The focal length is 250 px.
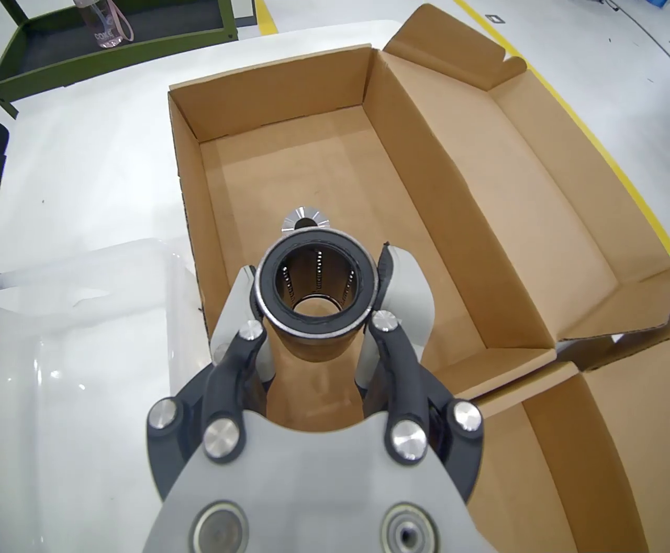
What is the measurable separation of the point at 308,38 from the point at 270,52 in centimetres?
6.2

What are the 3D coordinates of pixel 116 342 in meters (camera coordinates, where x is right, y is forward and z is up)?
(-0.185, 0.212, -0.071)

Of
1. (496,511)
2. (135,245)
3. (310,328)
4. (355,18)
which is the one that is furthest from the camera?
(355,18)

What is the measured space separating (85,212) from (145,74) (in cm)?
21.6

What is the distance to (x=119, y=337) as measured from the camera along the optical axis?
0.699ft

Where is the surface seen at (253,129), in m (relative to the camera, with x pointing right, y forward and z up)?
(-0.086, 0.288, 0.155)

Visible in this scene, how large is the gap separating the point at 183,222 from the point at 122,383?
0.155 m

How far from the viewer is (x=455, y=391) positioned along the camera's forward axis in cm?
15.0

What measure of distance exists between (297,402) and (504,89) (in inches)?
17.89

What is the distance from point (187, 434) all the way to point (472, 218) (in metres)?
0.214

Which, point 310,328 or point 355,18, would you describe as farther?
point 355,18

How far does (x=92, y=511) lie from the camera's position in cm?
16.8

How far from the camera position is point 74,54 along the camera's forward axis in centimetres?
60.2

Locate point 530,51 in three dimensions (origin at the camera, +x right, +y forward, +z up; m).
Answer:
(1.192, 1.317, 1.232)

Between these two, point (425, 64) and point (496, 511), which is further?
point (425, 64)

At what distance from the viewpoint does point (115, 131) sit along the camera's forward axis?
0.958 feet

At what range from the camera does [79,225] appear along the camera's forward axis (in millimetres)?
250

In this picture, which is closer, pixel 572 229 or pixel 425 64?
pixel 572 229

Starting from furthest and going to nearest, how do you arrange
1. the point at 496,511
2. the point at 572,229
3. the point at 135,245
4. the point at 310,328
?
the point at 572,229 → the point at 496,511 → the point at 135,245 → the point at 310,328

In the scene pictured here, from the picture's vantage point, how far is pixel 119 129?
11.54 inches

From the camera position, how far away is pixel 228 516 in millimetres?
44

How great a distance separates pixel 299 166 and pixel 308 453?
0.866 feet

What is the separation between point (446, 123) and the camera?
222mm
